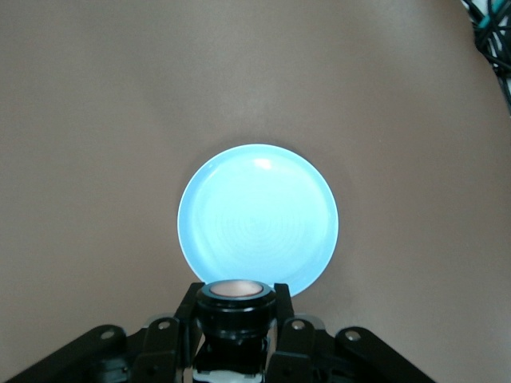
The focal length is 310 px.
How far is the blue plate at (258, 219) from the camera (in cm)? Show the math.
Actual span ≈ 18.5 cm
Opposite edges: (180, 205), (338, 228)
Apparent span = √((338 - 180)² + (228 - 205)²) = 160 px
Depth = focal length × actual span / apparent span = 310 × 18.5 / 160 = 35.8 cm
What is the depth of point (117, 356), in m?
0.105
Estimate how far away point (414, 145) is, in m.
0.366
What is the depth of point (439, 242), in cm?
37.1
